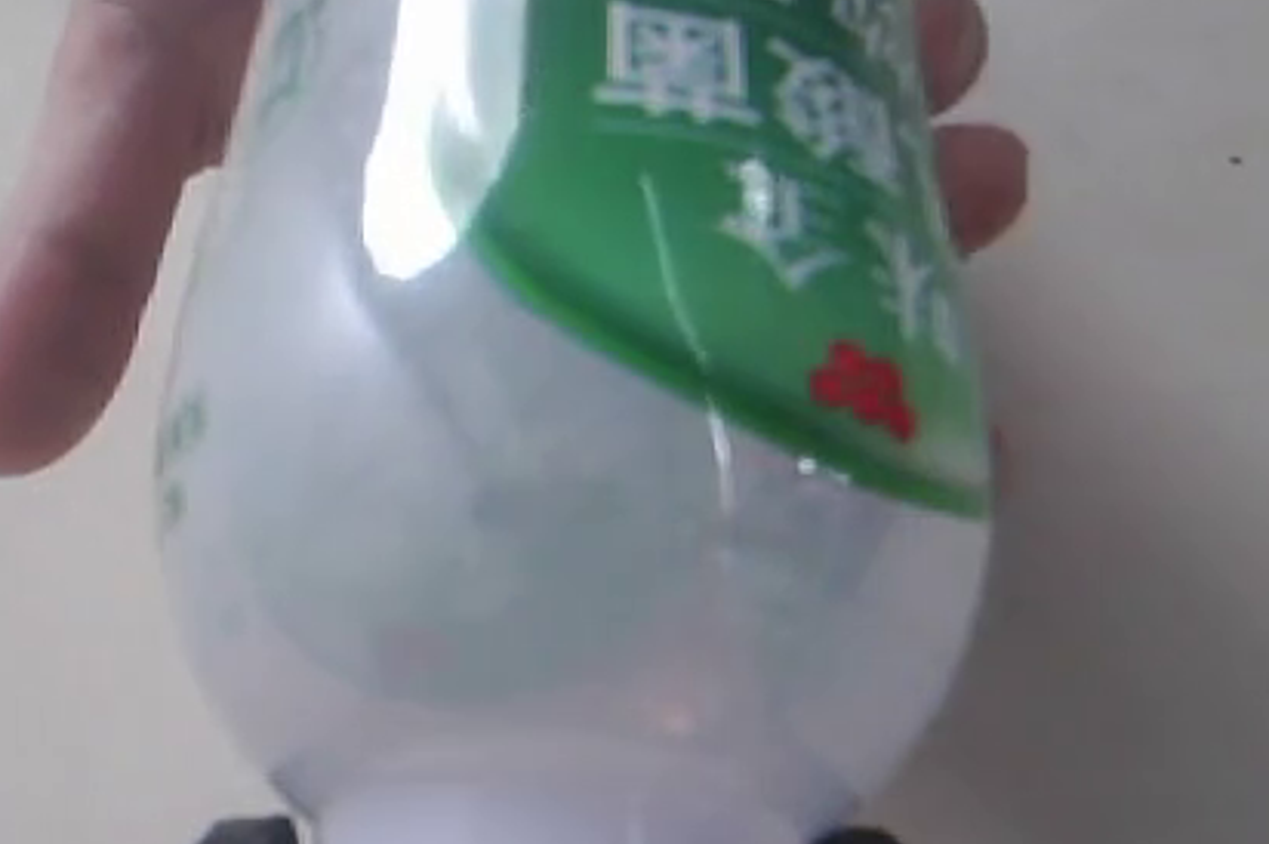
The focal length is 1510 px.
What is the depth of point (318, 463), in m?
0.093
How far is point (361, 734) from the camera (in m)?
0.095
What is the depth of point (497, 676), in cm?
9.1
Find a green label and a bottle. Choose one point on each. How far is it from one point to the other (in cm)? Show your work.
Green label: pixel (713, 198), depth ≈ 9.4 cm
Bottle: pixel (574, 445), depth ≈ 9.0 cm
Difference across the image ≈ 1.8 cm
Depth difference = 9.4 - 9.0 = 0.4 cm
Distance = √(difference across the image² + depth difference²) = √(1.8² + 0.4²) = 1.8 cm
